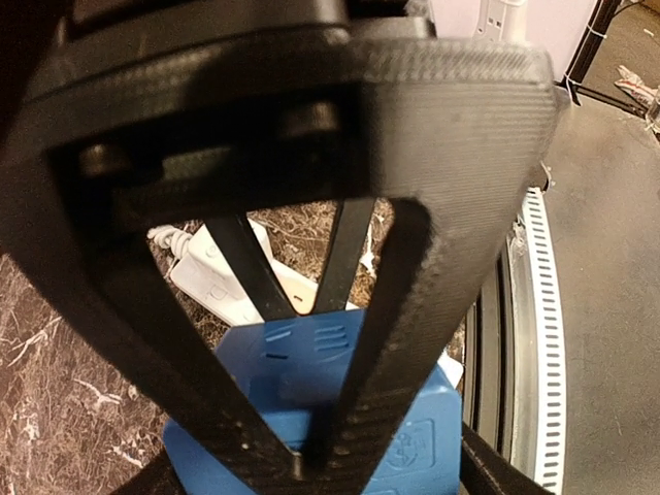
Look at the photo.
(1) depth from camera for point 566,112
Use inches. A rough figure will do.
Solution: It's about 21 inches away.
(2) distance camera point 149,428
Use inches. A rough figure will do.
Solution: About 12 inches from the camera.
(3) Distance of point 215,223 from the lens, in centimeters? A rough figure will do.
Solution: Maybe 11 centimeters.
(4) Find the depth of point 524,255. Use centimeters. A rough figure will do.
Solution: It's roughly 38 centimeters from the lens.
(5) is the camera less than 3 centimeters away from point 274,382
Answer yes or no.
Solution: No
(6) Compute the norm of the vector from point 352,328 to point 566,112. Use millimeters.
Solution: I get 695 millimeters.
